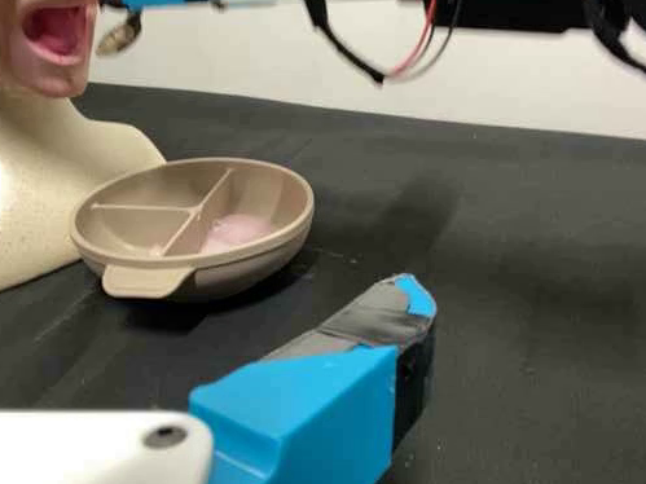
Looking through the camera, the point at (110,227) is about 45.6 cm away.
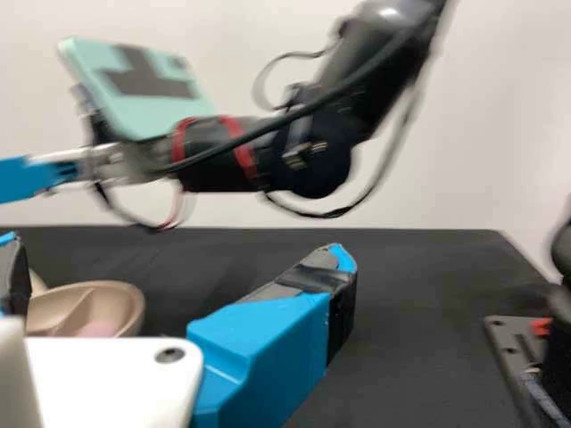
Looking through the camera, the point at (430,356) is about 40.6 cm away.
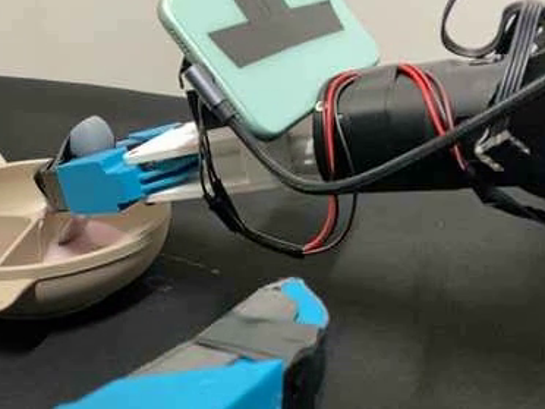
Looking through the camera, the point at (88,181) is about 36.1 cm away.
